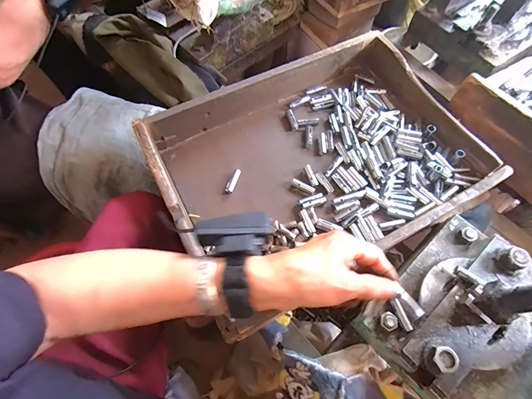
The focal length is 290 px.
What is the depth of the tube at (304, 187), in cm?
44.8
